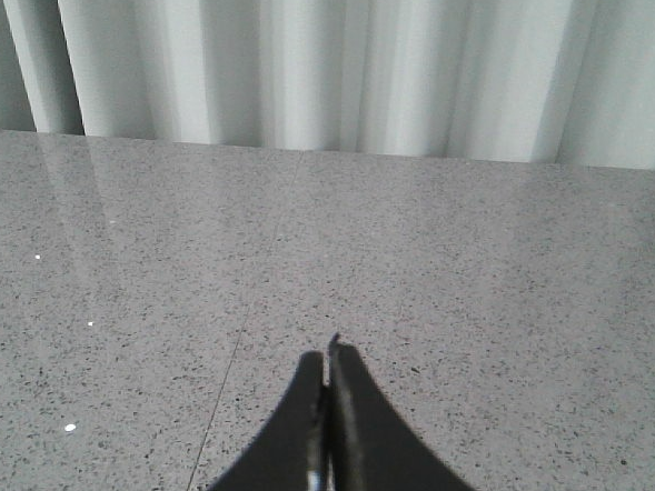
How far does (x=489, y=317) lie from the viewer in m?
0.414

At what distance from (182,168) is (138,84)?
148 millimetres

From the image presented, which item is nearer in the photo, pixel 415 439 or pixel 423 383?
pixel 415 439

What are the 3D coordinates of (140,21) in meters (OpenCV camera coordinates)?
(-0.217, -0.261, 0.637)

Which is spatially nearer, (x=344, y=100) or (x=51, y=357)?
(x=51, y=357)

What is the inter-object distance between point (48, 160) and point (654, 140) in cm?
69.0

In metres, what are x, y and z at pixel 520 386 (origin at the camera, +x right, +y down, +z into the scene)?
(0.125, 0.091, 0.358)

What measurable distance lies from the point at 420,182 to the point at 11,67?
53.0cm

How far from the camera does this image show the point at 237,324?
39.7 centimetres

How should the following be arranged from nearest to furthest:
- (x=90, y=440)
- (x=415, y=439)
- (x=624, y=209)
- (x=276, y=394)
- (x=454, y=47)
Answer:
(x=415, y=439), (x=90, y=440), (x=276, y=394), (x=624, y=209), (x=454, y=47)

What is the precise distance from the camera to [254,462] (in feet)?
0.243

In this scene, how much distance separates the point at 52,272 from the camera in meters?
0.443

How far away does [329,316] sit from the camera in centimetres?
40.9

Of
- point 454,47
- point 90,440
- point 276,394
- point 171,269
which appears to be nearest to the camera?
point 90,440

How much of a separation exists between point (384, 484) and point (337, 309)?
349 millimetres

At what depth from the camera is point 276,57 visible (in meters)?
0.636

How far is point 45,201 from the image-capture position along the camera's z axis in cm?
54.1

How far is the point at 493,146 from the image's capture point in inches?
26.59

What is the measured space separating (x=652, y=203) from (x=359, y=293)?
1.160 ft

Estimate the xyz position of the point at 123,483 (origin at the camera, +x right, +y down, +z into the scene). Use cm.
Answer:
(-10.7, 12.6, 29.1)

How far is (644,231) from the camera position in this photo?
0.528 metres

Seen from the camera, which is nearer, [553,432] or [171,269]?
[553,432]

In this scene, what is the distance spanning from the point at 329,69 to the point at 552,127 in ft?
0.891
